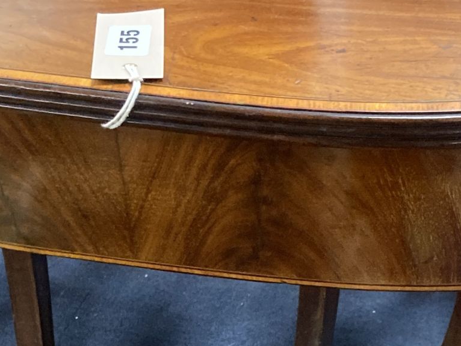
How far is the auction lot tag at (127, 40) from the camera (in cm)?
71.9
